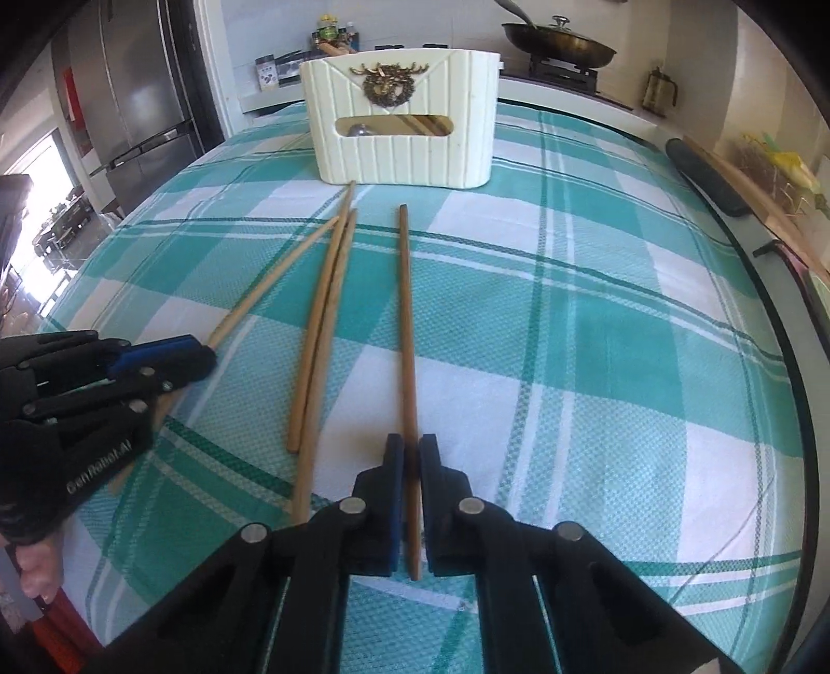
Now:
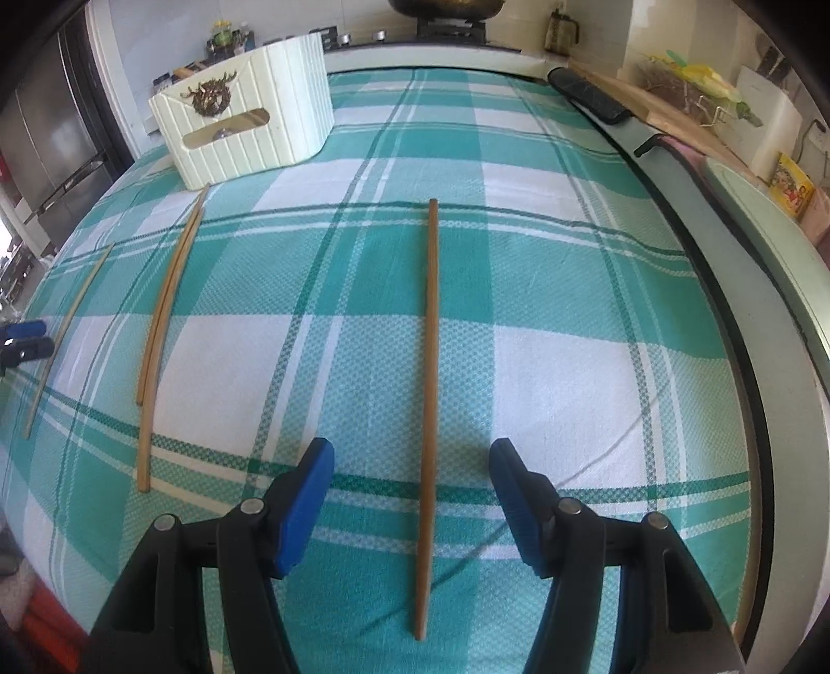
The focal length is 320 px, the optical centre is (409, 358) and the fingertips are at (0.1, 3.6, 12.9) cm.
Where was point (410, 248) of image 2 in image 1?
[618, 328]
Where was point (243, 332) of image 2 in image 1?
[459, 388]
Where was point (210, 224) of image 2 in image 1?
[371, 232]
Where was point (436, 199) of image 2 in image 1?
[624, 276]
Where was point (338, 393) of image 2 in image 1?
[576, 477]
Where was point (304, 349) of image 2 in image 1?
[539, 423]
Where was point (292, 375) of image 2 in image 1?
[529, 452]
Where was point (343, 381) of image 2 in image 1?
[580, 464]
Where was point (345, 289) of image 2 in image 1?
[570, 362]
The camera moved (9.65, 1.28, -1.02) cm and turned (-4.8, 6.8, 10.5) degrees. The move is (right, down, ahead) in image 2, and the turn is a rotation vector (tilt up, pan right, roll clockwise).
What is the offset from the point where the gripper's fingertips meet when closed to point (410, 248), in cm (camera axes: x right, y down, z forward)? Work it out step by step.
Same point in image 1: (618, 328)
Lens distortion: too large to triangulate
Depth by eye ≈ 17.9 cm
Right of the camera ≈ 0.1 cm
Down from the camera ≈ -6.5 cm
Offset = (right, down, depth) - fingertips = (0.1, -6.5, 17.9) - (0.1, 3.6, 12.9) = (0.0, -10.1, 5.0) cm
Between the fingers? no
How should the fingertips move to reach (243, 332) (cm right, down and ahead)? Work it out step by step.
Same point in image 1: (459, 388)
Lens distortion: too large to triangulate
Depth by eye ≈ 15.6 cm
Right of the camera ≈ -9.0 cm
Down from the camera ≈ -1.4 cm
Offset = (right, down, depth) - fingertips = (-9.0, -1.4, 15.6) - (0.1, 3.6, 12.9) = (-9.1, -5.0, 2.7) cm
Between the fingers? no
